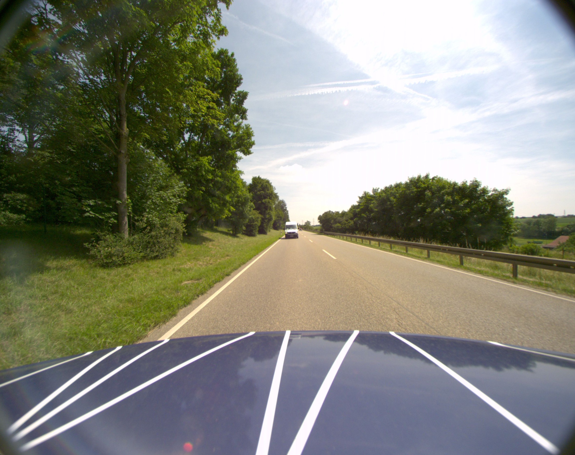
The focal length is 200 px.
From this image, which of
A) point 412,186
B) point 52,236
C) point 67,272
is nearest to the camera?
point 67,272

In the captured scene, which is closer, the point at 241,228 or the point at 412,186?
the point at 412,186

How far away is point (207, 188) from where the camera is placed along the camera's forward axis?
56.8 feet

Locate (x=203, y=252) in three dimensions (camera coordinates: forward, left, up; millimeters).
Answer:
(14463, 6136, -1602)

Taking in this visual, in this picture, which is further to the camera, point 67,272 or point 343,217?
point 343,217

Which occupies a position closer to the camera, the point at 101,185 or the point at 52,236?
the point at 52,236

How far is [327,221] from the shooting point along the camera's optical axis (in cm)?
4668

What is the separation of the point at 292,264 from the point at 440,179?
88.1ft

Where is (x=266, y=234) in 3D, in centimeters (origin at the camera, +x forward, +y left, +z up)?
(4940, 546, -112)

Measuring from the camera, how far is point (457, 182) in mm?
24466

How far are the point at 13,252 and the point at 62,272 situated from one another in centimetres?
215

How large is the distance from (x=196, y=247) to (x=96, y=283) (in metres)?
9.86

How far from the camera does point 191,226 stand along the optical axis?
1829 cm

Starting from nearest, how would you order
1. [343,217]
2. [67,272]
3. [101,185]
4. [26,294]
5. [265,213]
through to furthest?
1. [26,294]
2. [67,272]
3. [101,185]
4. [343,217]
5. [265,213]

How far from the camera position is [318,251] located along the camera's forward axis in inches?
543

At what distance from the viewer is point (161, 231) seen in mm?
10263

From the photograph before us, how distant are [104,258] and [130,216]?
2.58 meters

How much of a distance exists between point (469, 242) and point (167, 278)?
1002 inches

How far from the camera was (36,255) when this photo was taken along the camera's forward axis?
297 inches

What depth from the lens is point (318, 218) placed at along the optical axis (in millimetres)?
49820

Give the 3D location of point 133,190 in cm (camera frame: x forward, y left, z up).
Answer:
(1004, 773, 193)

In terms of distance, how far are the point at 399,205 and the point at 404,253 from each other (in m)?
16.8

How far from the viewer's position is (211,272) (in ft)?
25.3
